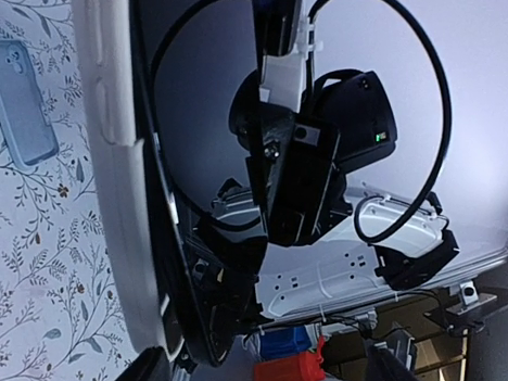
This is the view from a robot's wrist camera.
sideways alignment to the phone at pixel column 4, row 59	Left by 0.288 metres
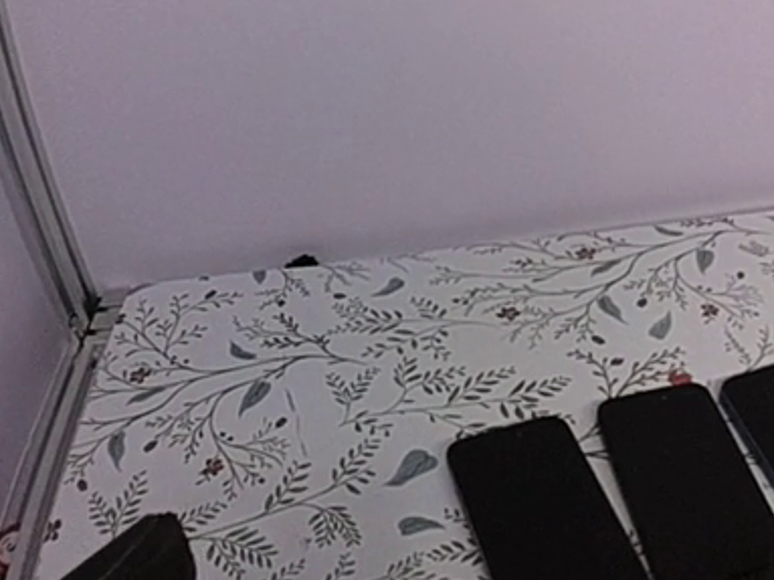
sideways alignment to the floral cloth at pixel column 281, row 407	Left by 0.120 metres
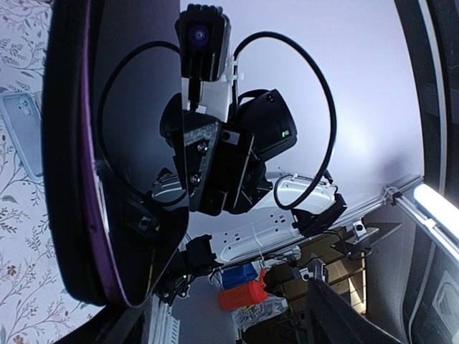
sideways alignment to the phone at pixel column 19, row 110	Left by 0.341 metres
